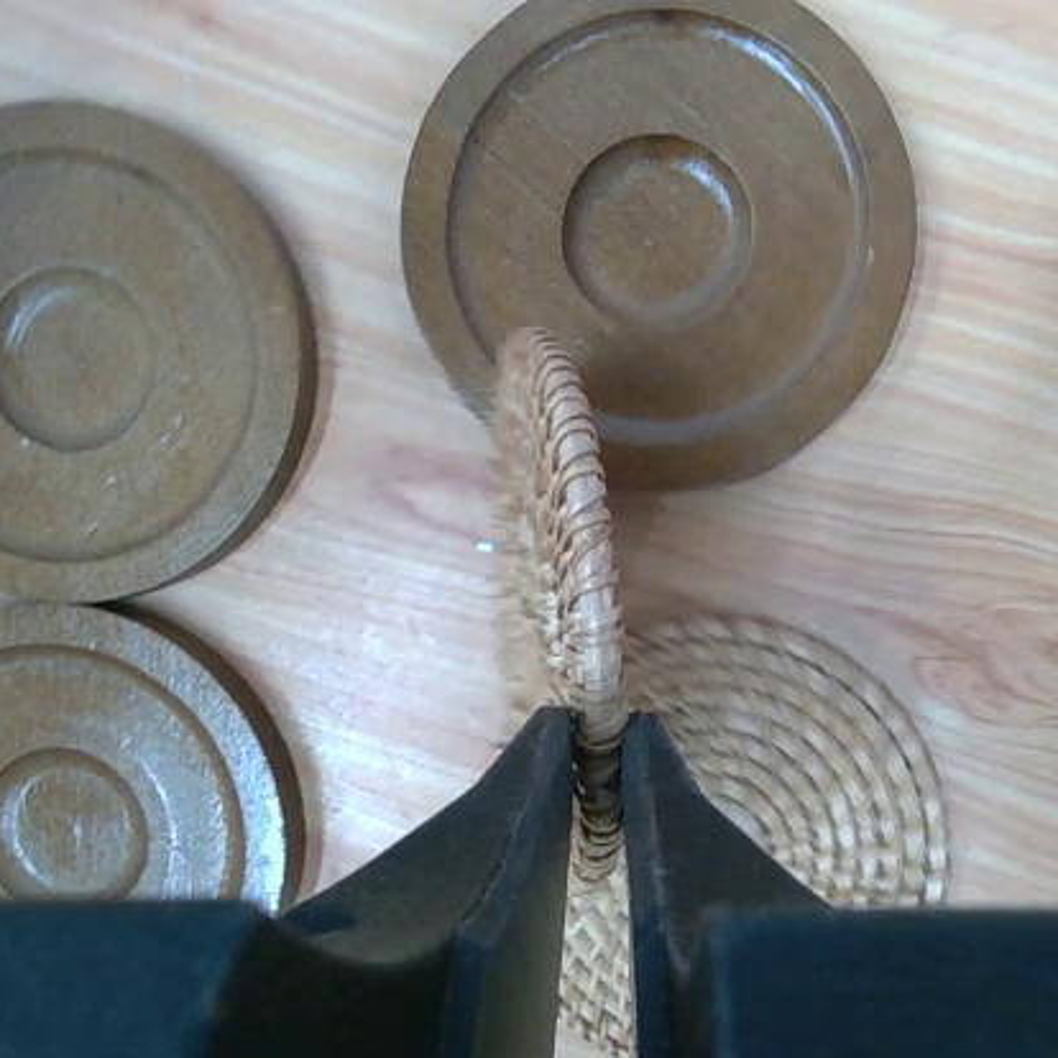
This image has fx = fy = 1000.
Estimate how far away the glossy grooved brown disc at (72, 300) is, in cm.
22.2
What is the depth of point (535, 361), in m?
0.174
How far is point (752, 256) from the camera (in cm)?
21.1
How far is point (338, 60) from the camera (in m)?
0.220
